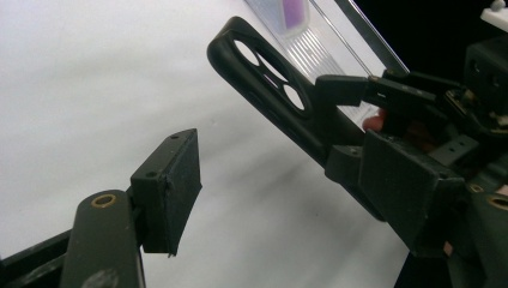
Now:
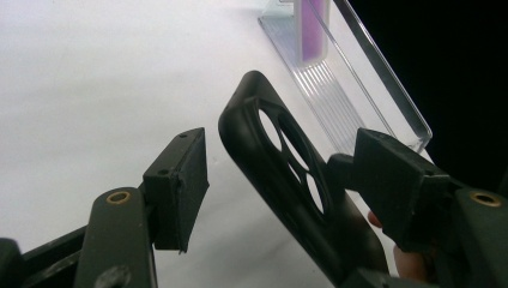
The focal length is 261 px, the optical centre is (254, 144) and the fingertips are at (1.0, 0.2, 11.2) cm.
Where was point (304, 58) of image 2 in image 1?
[288, 25]
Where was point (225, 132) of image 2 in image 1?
[212, 57]
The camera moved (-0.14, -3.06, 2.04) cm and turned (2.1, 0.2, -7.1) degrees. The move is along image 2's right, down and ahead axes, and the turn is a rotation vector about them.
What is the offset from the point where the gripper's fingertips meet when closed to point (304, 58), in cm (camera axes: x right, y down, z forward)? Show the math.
In image 1: (288, 25)
Lens distortion: small
Corrected for the turn = (288, 25) rotated by (-2.1, -0.2, 7.1) degrees = (300, 41)
Parallax in y = 41 - 58 = -17 px
Pixels from centre = 41 - 144 = -103 px
Depth = (focal length × move down - pixels from centre × move ahead) / parallax = (261 × (-3.06) - (-103) × 2.04) / (-17) = (-798.66 - (-210.12)) / (-17) = -588.54 / (-17) = 34.6 cm
Right of the camera ≈ 6.8 cm
Down from the camera ≈ -11.4 cm
Offset = (right, down, depth) - fingertips = (6.8, -11.4, 34.6) - (1.0, 0.2, 11.2) = (5.8, -11.6, 23.4) cm
Would closing now pinch that exact spot? no
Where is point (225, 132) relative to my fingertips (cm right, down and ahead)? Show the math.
In image 1: (212, 57)
Lens distortion: small
Corrected for the turn = (212, 57) rotated by (-2.1, -0.2, 7.1) degrees = (222, 63)
Parallax in y = 63 - 132 = -69 px
Pixels from centre = 63 - 144 = -81 px
Depth = (focal length × move down - pixels from centre × move ahead) / parallax = (261 × (-3.06) - (-81) × 2.04) / (-69) = (-798.66 - (-165.24)) / (-69) = -633.42 / (-69) = 9.2 cm
Right of the camera = (x - centre x) × depth / focal length = (225 - 254) × 9.2 / 261 = -1.0 cm
Down from the camera = (y - centre y) × depth / focal length = (132 - 144) × 9.2 / 261 = -0.4 cm
Offset = (right, down, depth) - fingertips = (-1.0, -0.4, 9.2) - (1.0, 0.2, 11.2) = (-2.0, -0.6, -2.0) cm
Would closing now pinch that exact spot? maybe
